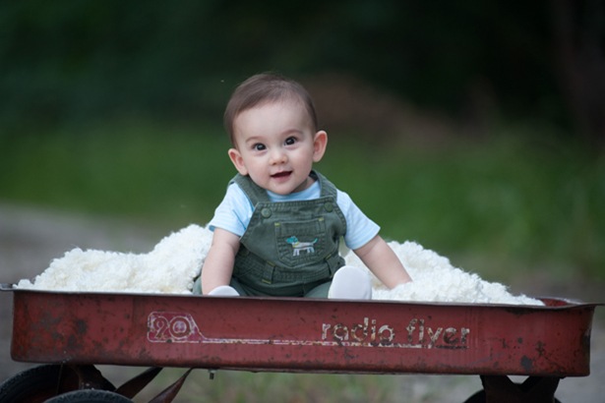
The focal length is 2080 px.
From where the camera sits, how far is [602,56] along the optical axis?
19.9 meters

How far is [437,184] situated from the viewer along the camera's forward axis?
18953mm

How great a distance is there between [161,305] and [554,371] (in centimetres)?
109

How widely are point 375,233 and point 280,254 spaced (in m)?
0.49

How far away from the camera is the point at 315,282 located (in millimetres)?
6867

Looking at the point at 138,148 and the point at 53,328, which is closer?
the point at 53,328

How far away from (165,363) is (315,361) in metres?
0.40

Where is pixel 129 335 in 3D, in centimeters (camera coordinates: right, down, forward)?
(-46, 36, 556)

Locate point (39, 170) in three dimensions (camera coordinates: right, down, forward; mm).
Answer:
(-3235, -382, 25641)

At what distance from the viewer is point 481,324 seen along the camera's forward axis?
563 cm

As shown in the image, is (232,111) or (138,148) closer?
(232,111)

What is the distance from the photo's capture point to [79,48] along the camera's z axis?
32.1 m

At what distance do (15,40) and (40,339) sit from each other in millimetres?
26821

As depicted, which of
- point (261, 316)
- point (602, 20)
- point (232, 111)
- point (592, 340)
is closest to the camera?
point (261, 316)

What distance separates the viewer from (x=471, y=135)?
24453mm

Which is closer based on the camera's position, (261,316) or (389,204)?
(261,316)

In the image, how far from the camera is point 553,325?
5.67m

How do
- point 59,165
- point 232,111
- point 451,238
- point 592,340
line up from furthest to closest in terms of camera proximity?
point 59,165, point 451,238, point 592,340, point 232,111

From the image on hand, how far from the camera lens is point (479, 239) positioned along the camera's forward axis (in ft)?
49.8

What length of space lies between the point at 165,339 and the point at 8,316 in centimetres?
666

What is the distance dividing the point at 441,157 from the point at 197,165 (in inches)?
118

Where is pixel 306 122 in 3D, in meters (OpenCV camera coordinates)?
(0.01, -0.26, 6.75)

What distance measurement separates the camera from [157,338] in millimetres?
5574
